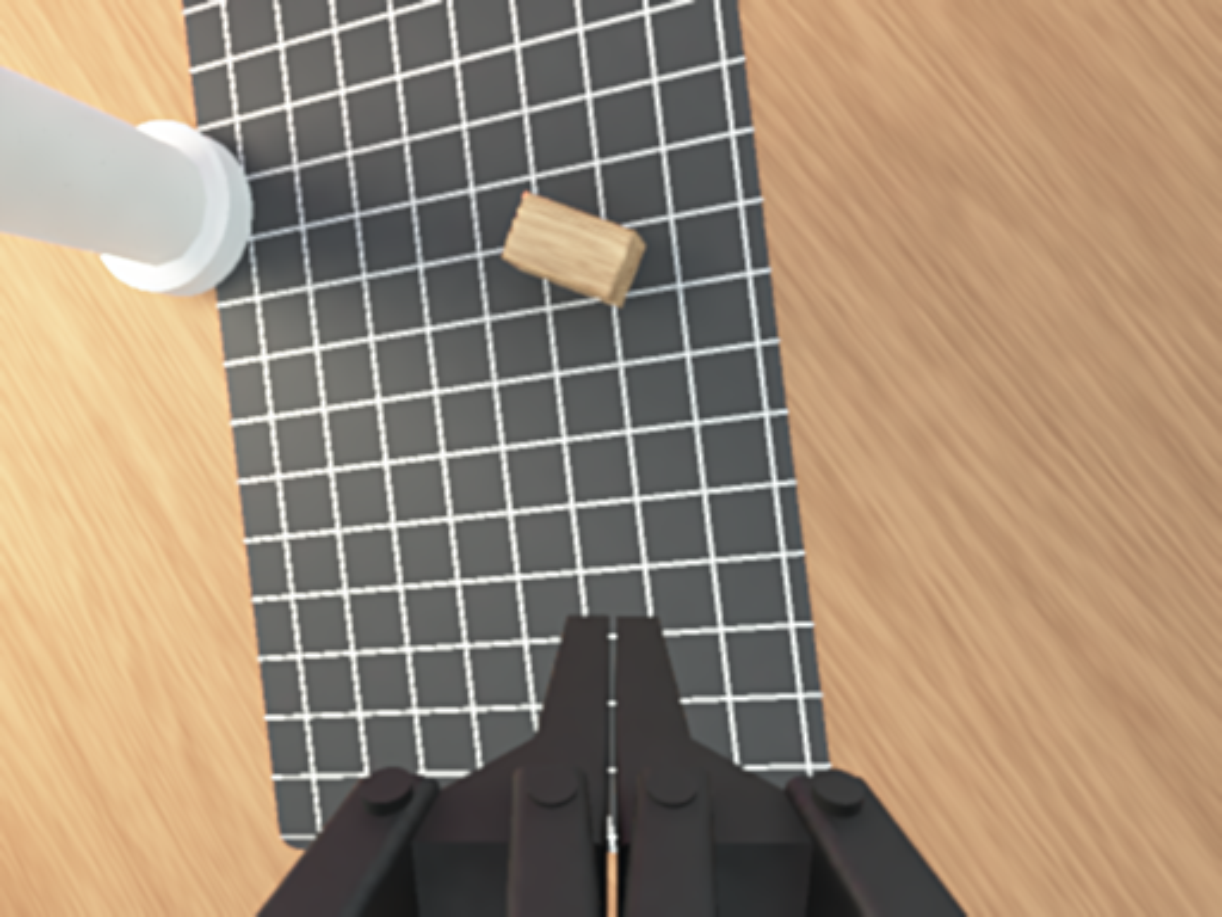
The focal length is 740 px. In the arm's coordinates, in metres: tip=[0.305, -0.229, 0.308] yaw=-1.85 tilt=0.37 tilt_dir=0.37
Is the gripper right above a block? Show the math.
Block: pixel (574, 249)
Spot straight below the gripper: (733, 511)
Gap right in the image ~ -0.070 m
Gap up in the image ~ 0.119 m
Image right, in the arm's axes = (cos(yaw), sin(yaw)) = (cos(-1.85), sin(-1.85)) = (-0.276, -0.961)
Image up, in the arm's axes = (-sin(yaw), cos(yaw)) = (0.961, -0.276)
Move = gap right * image right + gap up * image up = -0.070 * (-0.276, -0.961) + 0.119 * (0.961, -0.276) = (0.134, 0.034) m
Target = tip + move = (0.305, -0.229) + (0.134, 0.034) = (0.439, -0.195) m
Distance to move = sqrt(0.134**2 + 0.034**2) = 0.138 m
Lined up (within 0.02 m)? 0.138 >= 0.02, so no
